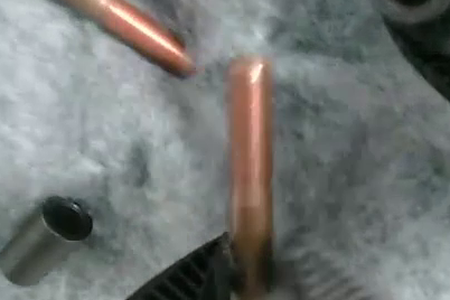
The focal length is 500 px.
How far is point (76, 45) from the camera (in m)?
0.155
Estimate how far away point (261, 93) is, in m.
0.124
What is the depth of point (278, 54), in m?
0.155
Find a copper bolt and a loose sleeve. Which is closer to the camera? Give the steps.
Copper bolt: at (250, 157), depth: about 12.5 cm
Loose sleeve: at (44, 238), depth: about 17.2 cm
Comparison: 12.5 < 17.2
Closer: copper bolt
